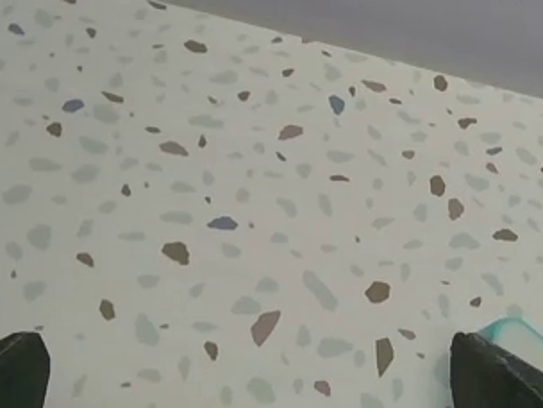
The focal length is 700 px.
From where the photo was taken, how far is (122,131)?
498 millimetres

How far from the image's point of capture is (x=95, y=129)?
495 mm

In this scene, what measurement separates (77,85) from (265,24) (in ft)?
0.58

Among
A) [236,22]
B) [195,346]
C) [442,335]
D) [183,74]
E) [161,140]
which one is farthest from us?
[236,22]

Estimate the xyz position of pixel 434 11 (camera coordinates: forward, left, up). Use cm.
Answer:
(59.6, -13.9, 16.3)

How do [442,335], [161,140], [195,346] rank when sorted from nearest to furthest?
[195,346] < [442,335] < [161,140]

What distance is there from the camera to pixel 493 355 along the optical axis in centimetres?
12.3

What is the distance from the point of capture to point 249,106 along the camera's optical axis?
53.7cm

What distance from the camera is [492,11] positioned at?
0.59m

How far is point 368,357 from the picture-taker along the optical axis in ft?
1.36

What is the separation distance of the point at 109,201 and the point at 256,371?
5.90 inches

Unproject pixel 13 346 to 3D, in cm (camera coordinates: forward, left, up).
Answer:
(13.2, 4.9, -2.7)

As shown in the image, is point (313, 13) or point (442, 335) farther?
point (313, 13)

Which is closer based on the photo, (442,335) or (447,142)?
(442,335)

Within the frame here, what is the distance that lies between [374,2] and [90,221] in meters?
0.32

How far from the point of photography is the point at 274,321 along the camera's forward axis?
42.0 cm

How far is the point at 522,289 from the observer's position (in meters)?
0.47

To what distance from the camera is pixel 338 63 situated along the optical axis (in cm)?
58.7

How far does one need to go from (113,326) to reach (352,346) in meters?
0.14

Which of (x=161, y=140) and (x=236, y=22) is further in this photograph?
(x=236, y=22)

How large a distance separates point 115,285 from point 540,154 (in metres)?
0.35

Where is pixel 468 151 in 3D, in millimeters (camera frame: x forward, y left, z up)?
(545, -155, 41)
